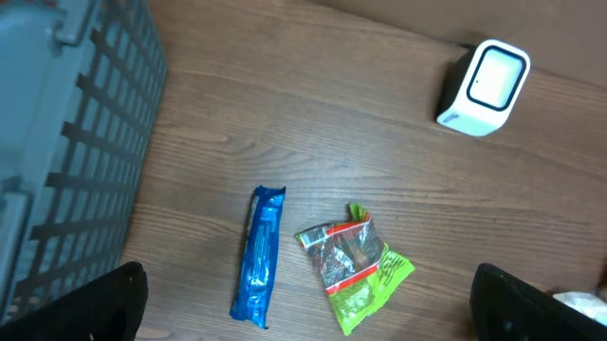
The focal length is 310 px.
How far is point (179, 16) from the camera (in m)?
0.48
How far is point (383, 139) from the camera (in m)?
0.50
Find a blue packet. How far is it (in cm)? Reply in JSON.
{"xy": [258, 268], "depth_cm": 40.9}
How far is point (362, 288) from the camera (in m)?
0.43
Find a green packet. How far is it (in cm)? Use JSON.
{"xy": [363, 270], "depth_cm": 42.5}
